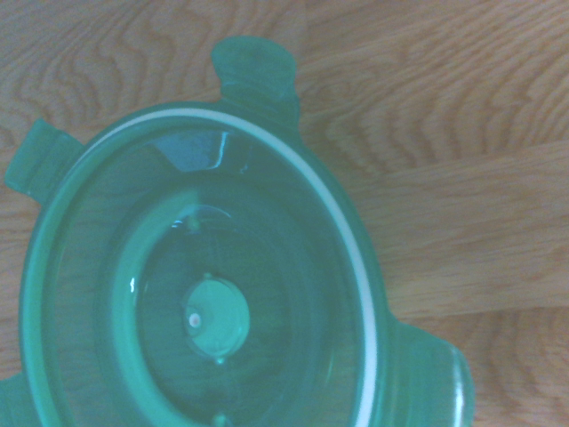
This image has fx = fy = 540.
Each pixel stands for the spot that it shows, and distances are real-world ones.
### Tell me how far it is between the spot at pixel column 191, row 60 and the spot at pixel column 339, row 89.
about 73mm

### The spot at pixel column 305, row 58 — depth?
about 216mm

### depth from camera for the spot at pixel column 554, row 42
about 179mm

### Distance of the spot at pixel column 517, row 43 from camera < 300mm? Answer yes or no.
yes

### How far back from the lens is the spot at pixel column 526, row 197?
about 178mm

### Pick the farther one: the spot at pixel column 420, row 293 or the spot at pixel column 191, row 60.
the spot at pixel column 191, row 60

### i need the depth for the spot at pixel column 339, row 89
about 208mm

